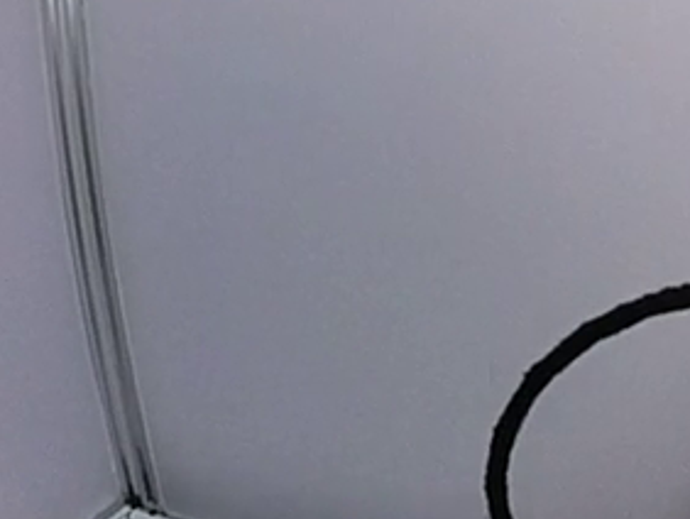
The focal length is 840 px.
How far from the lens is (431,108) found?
64.5cm

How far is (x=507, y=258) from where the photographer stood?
2.125 ft

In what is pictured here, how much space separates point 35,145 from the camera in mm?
794

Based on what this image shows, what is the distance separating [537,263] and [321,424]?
26.9cm

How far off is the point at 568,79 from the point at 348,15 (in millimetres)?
188

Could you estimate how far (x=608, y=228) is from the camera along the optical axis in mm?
601

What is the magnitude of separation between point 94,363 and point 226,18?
15.61 inches

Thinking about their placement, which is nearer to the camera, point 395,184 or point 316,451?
point 395,184

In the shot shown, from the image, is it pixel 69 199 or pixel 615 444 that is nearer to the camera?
pixel 615 444

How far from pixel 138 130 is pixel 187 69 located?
0.288 feet

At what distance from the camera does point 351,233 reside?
710 millimetres

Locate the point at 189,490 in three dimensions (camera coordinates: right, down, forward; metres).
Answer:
(-0.174, 0.255, 0.893)

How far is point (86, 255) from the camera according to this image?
847 mm

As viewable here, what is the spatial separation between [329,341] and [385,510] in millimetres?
173

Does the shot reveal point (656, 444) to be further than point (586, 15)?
Yes

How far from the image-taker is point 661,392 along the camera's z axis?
2.021 ft

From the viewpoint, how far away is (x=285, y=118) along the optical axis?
0.71 meters

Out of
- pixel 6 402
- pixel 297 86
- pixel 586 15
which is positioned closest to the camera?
pixel 586 15

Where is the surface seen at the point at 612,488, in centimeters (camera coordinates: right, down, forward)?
(22.3, 19.2, 65.7)

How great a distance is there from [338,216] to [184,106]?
18.5 cm

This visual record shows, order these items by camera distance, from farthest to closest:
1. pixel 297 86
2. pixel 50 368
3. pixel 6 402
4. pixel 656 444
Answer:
pixel 50 368 > pixel 6 402 > pixel 297 86 > pixel 656 444

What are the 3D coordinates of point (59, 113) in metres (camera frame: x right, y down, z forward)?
(-0.291, -0.147, 0.810)

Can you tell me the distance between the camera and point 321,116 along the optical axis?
69.3 cm
